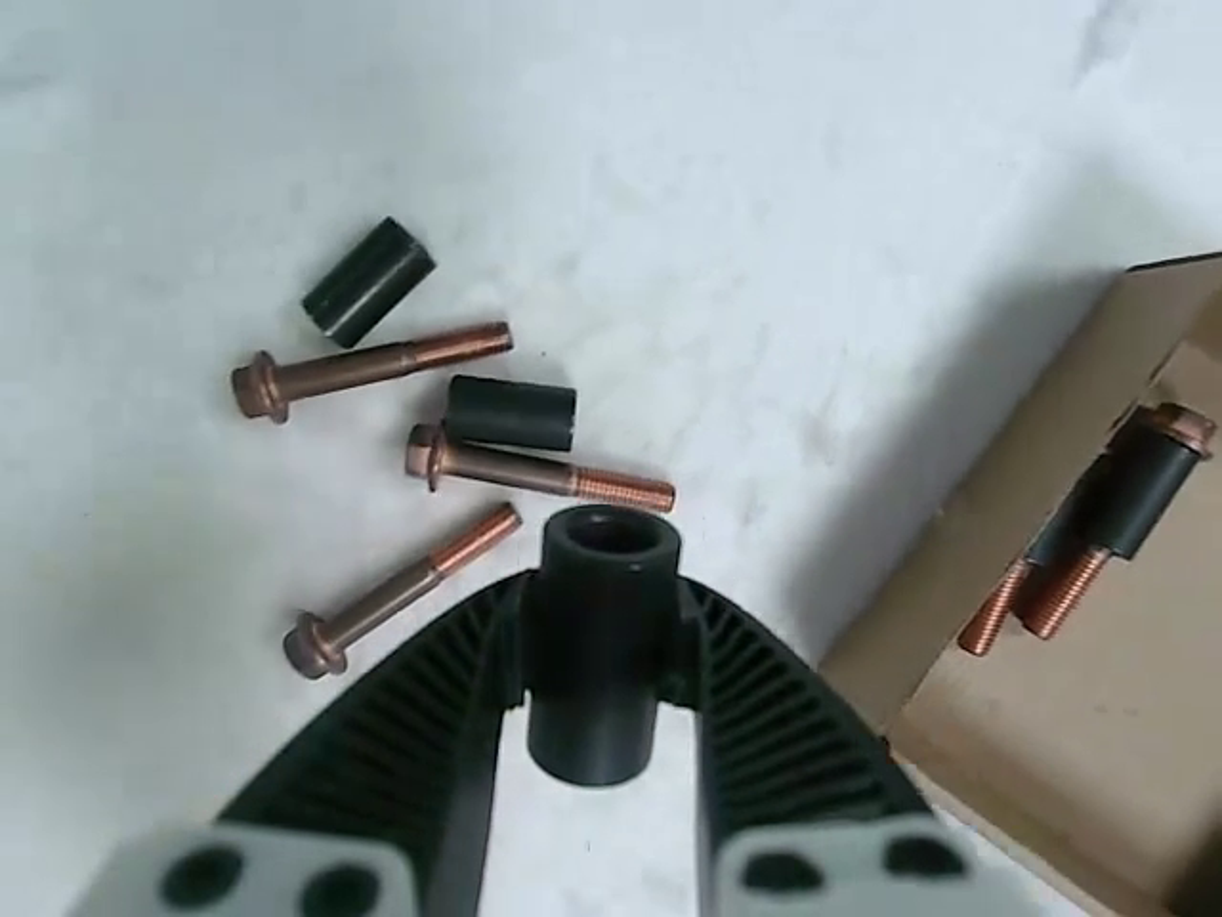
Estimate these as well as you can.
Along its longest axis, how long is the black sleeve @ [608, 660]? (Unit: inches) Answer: 1.7
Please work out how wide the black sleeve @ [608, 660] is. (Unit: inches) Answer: 1.0
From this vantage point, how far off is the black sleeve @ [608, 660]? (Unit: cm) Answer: 12.1
